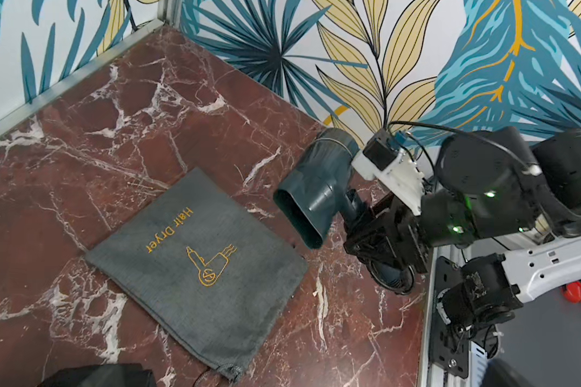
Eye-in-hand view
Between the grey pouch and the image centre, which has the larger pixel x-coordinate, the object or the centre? The centre.
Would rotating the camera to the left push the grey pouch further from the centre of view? No.
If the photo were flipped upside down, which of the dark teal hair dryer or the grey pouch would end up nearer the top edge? The grey pouch.
